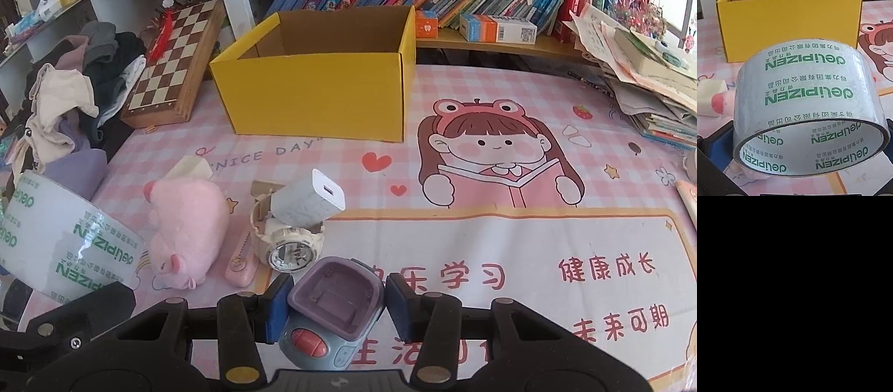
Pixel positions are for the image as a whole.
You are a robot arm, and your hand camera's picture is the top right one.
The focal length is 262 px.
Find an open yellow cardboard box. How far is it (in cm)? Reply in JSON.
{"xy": [790, 18], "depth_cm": 42.6}
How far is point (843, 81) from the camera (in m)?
0.110
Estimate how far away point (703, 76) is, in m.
0.426
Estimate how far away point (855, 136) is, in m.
0.137
